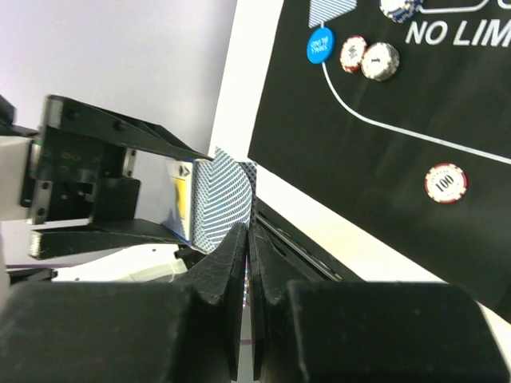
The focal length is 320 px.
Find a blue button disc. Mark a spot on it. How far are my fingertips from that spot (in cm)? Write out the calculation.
Where the fingertips would meet: pixel (247, 230), depth ≈ 14.9 cm
Blue button disc: pixel (319, 45), depth ≈ 45.6 cm
Forward = object depth - fingertip depth = 45.6 - 14.9 = 30.7 cm
Right of the fingertips ≈ 9.9 cm
Down from the fingertips ≈ -23.0 cm
Distance = √(forward² + right² + down²) = √(30.7² + 9.9² + (-23.0)²) = 39.6 cm
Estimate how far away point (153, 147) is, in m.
0.25
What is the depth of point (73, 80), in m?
0.60
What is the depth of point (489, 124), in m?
0.28
